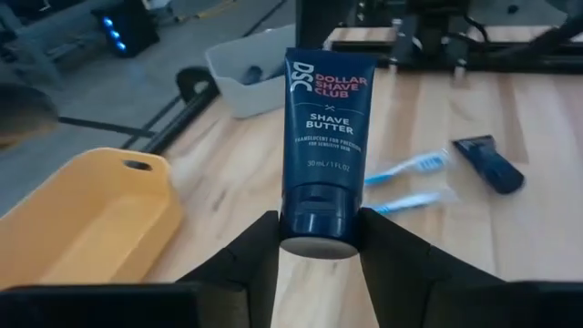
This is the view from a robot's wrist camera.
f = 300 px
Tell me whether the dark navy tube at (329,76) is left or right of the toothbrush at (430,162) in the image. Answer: left
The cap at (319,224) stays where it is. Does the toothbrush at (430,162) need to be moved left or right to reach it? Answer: left
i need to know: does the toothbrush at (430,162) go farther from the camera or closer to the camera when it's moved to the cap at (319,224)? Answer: closer
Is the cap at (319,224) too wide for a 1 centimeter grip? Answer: yes
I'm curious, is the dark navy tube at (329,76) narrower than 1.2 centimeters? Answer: no
